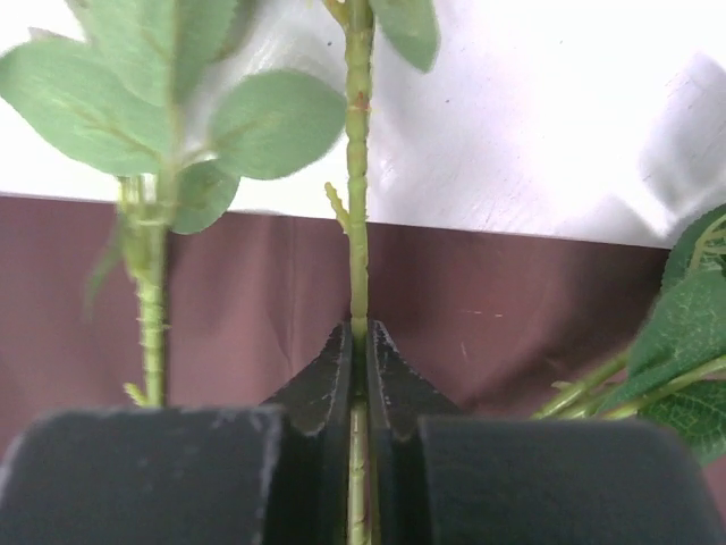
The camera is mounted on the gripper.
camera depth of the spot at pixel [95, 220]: 0.151 m
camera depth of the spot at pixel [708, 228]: 0.126 m
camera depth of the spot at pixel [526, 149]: 0.132 m
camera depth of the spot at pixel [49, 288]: 0.160 m
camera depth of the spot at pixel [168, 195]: 0.135 m
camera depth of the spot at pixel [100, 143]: 0.122 m
